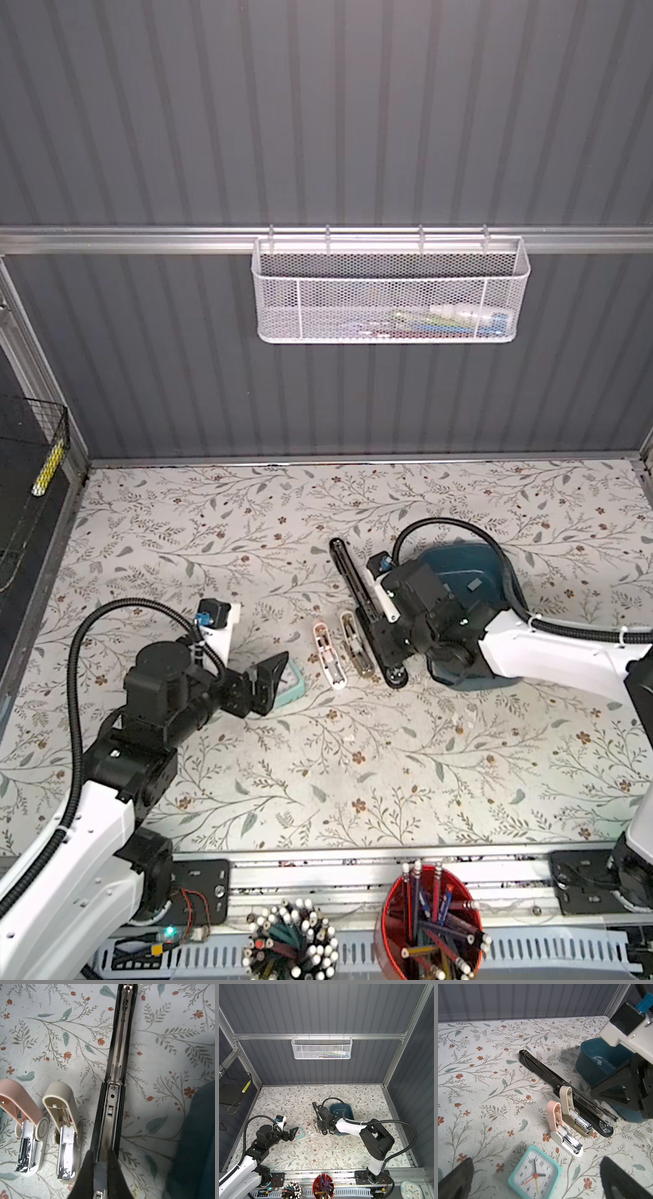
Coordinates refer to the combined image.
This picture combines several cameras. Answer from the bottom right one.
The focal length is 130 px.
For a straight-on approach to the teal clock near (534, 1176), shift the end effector 1mm to the left and 96mm down.
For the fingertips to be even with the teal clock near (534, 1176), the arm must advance 51mm.
